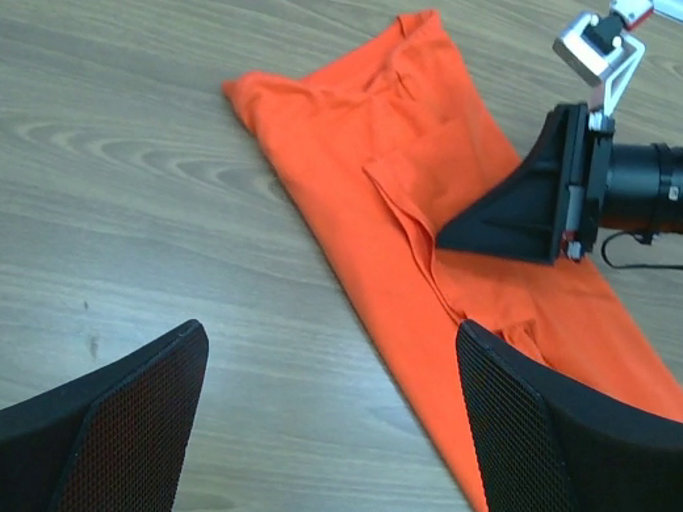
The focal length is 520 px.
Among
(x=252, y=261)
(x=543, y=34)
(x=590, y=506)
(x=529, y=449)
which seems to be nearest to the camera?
(x=590, y=506)

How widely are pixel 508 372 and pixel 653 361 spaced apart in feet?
1.289

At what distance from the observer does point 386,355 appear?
360 millimetres

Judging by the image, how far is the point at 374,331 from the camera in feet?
1.187

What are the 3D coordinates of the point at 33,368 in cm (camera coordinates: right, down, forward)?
(-18.2, 6.6, 30.2)

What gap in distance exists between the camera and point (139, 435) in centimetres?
10.2

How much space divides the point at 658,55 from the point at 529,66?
0.168 m

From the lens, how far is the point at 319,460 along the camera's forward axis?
1.093ft

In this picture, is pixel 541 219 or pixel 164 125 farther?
pixel 164 125

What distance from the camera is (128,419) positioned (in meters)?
0.097

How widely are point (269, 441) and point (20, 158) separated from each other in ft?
0.795

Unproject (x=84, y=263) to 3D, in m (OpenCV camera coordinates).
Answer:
(-0.162, 0.005, 0.325)

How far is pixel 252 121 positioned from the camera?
1.222 ft

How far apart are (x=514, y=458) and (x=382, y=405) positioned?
0.264 m

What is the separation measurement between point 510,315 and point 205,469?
0.789 ft

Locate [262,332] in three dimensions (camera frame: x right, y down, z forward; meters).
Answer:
(-0.053, 0.051, 0.344)

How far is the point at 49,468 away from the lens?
0.072m

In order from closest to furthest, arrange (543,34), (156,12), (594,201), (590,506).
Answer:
(590,506) → (594,201) → (156,12) → (543,34)

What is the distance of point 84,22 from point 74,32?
11mm

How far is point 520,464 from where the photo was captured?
0.094 metres

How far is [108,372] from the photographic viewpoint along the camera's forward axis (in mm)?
103

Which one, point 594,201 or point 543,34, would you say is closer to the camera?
point 594,201

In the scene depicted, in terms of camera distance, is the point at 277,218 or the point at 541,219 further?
the point at 277,218
